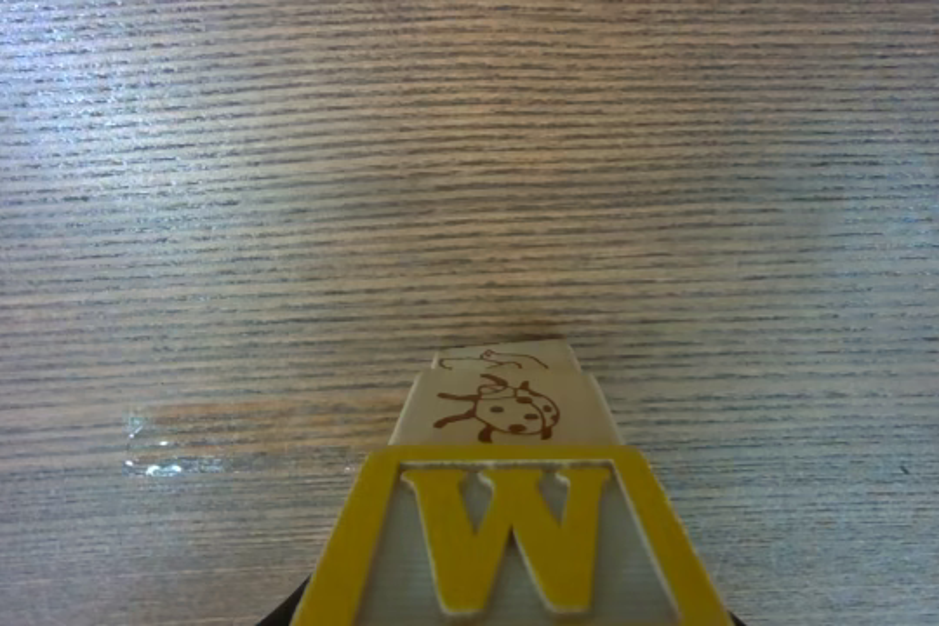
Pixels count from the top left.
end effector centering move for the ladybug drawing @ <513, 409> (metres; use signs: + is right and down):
0.001, -0.021
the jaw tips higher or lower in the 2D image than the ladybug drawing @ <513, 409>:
lower
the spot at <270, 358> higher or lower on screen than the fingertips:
higher
